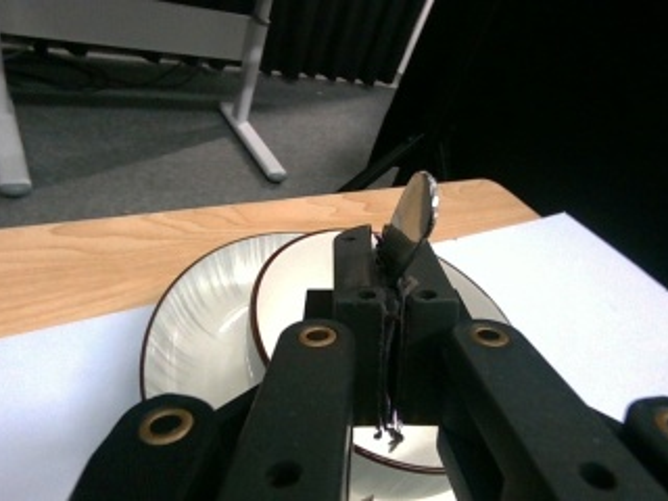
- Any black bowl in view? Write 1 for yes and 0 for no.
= 0
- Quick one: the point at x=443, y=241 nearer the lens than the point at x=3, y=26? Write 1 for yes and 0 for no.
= 1
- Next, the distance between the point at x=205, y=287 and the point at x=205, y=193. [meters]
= 1.19
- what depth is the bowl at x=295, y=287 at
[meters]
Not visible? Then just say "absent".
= 0.19
